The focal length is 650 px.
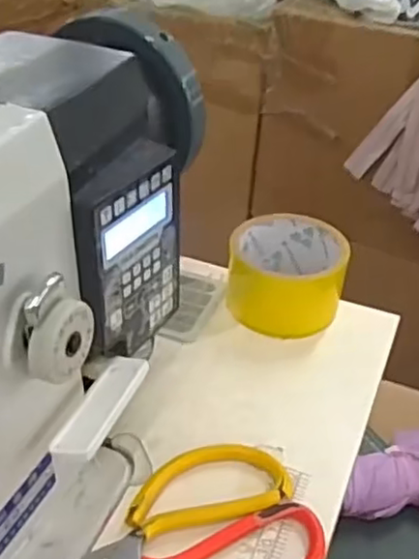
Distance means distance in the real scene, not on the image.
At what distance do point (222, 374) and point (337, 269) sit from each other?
122mm

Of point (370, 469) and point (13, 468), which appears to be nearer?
point (13, 468)

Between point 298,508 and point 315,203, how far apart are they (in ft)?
2.98

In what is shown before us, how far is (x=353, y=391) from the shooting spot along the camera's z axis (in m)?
0.46

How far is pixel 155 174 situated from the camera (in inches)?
13.82

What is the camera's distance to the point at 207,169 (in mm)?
1329

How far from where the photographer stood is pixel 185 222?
1389 millimetres

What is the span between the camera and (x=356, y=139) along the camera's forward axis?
114.1cm

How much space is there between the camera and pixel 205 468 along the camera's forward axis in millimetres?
400

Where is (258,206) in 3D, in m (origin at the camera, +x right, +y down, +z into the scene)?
(0.098, -0.141, 1.312)

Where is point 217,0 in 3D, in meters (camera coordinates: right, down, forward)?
(0.013, -0.492, 1.209)

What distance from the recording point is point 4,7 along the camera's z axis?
2.07 metres

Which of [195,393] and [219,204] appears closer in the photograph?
[195,393]

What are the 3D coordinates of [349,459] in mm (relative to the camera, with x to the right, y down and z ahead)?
(91, 117, 412)

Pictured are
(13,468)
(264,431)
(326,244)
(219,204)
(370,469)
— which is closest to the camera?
(13,468)

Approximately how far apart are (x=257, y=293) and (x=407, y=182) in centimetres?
71.7

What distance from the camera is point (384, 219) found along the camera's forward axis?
1180mm

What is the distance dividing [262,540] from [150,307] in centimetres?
15.2

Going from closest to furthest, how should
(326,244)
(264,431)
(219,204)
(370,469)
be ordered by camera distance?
(264,431) → (326,244) → (370,469) → (219,204)

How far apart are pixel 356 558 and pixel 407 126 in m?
0.73

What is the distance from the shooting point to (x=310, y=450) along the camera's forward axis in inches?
16.42

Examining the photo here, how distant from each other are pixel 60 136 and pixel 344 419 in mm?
264

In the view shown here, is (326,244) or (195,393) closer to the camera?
(195,393)
